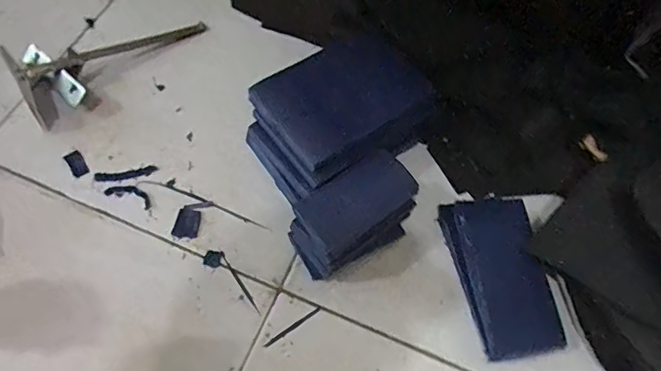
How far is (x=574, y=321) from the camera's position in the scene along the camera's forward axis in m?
0.55

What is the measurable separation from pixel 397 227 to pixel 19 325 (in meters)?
0.42

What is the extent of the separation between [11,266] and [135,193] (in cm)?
14.9

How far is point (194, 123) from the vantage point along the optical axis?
2.107 ft

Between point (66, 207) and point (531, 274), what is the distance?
53.5cm

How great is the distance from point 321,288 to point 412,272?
0.11 meters

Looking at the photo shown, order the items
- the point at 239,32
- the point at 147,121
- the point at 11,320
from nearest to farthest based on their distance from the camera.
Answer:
the point at 11,320 < the point at 147,121 < the point at 239,32

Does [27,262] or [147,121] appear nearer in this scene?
[27,262]

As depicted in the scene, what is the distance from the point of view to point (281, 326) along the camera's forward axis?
54.0cm

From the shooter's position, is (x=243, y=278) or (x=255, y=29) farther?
(x=255, y=29)

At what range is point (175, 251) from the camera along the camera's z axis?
0.56 metres

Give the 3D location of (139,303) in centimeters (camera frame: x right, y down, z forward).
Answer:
(-20.8, 12.9, 54.5)

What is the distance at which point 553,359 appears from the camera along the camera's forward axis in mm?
537

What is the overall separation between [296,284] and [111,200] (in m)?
0.24

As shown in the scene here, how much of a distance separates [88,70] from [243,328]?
14.96 inches

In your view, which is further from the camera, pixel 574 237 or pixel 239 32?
pixel 239 32

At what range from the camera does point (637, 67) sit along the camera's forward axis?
0.58 m

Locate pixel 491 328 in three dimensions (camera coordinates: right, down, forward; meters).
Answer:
(0.177, 0.158, 0.553)

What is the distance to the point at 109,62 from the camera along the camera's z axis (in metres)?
0.64

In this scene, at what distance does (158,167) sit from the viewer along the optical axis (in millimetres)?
604

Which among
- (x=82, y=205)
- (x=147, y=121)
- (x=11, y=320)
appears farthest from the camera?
(x=147, y=121)

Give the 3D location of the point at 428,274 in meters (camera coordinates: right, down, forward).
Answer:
(0.113, 0.103, 0.578)

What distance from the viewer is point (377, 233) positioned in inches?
21.09
